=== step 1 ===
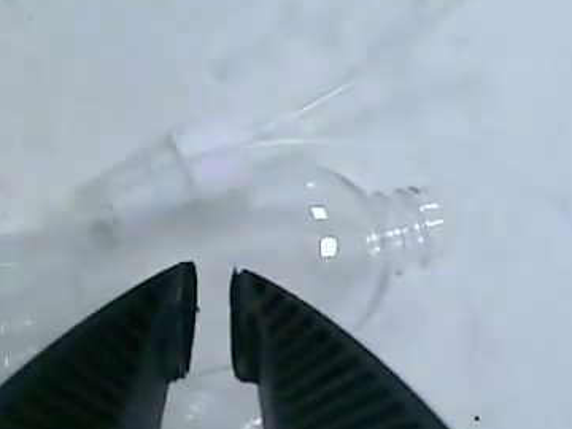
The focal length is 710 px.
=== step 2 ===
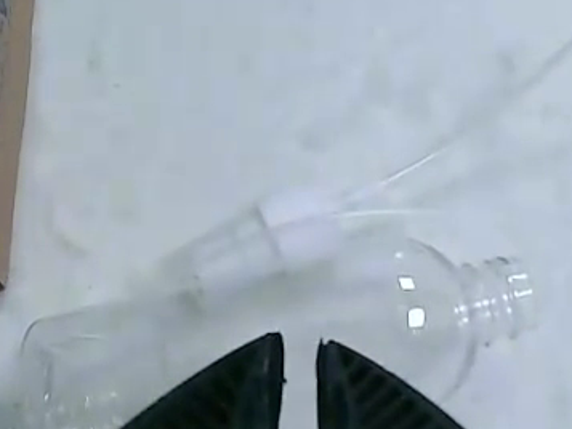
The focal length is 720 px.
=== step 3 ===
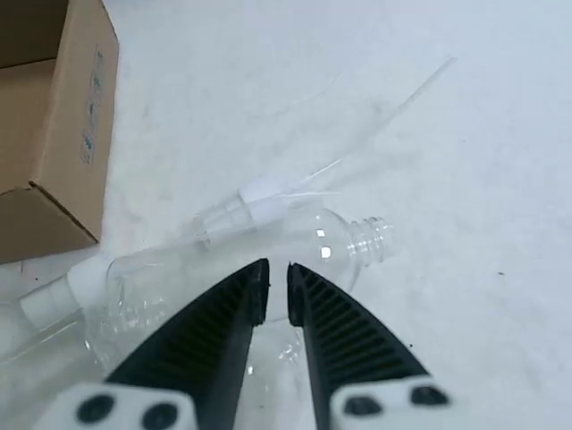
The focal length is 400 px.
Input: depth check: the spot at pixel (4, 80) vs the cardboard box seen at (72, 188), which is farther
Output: spot at pixel (4, 80)
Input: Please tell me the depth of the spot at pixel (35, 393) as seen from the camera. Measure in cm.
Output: 17.2
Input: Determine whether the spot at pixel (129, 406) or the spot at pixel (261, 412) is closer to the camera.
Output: spot at pixel (129, 406)
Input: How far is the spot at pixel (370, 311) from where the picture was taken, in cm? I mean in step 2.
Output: 19.8
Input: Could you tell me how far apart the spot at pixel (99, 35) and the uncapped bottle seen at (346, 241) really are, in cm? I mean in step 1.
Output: 11.0
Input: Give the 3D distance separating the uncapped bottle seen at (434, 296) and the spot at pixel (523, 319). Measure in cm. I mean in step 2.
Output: 2.5
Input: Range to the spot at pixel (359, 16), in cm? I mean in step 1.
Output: 24.1
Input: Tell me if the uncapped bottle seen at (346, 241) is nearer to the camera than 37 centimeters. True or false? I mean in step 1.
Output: true
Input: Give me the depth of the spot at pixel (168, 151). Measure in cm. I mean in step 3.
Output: 23.5
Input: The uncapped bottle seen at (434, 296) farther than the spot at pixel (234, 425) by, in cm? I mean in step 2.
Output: 8.8
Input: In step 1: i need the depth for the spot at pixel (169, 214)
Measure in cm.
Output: 20.1
